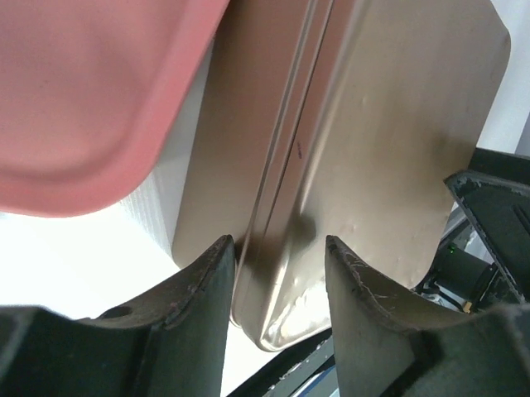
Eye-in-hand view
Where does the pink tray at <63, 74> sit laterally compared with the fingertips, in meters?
Left by 0.074 meters
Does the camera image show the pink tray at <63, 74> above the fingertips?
Yes
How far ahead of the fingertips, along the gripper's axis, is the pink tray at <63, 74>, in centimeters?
2.9 centimeters
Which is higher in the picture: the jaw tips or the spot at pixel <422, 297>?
The jaw tips
